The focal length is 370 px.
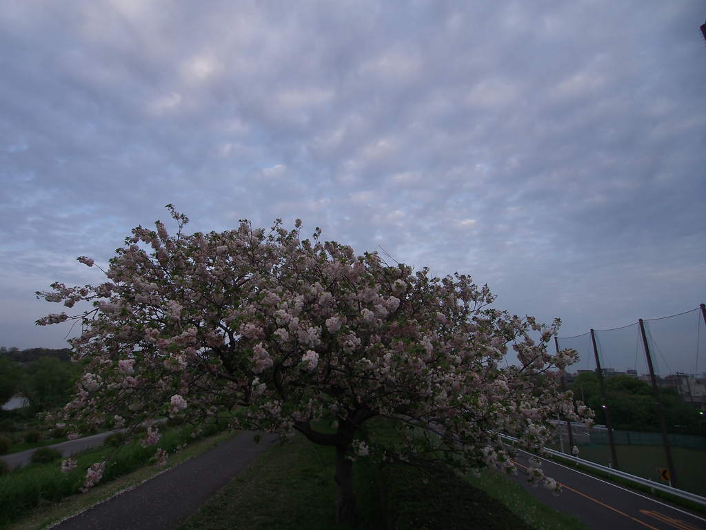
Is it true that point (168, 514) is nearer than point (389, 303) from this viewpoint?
No

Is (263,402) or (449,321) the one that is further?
(449,321)

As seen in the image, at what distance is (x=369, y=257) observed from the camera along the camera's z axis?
6215 mm

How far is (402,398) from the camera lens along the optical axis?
5.63m

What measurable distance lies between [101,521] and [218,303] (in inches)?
278

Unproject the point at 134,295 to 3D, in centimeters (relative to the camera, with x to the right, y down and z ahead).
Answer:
(-348, 49, 586)

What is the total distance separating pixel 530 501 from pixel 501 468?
6.99 meters

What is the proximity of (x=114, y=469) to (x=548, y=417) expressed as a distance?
15.3m

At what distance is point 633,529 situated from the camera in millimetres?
9000

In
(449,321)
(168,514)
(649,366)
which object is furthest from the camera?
(649,366)

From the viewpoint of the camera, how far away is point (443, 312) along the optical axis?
7.13m

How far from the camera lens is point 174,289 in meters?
6.26

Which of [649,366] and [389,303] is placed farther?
[649,366]

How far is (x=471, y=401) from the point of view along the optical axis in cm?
466

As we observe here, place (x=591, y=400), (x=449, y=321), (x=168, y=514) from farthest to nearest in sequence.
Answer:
1. (x=591, y=400)
2. (x=168, y=514)
3. (x=449, y=321)

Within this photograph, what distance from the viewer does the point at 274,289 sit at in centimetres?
584

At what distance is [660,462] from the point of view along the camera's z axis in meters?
13.0

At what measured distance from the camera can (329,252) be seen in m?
7.77

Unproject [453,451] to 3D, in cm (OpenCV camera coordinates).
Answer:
(143, 266, 522)

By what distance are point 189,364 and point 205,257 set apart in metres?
2.35

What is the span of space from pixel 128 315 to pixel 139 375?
1.12m

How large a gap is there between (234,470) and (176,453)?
5149 millimetres

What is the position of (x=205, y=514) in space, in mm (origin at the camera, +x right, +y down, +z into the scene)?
(-3522, 5963, 8773)
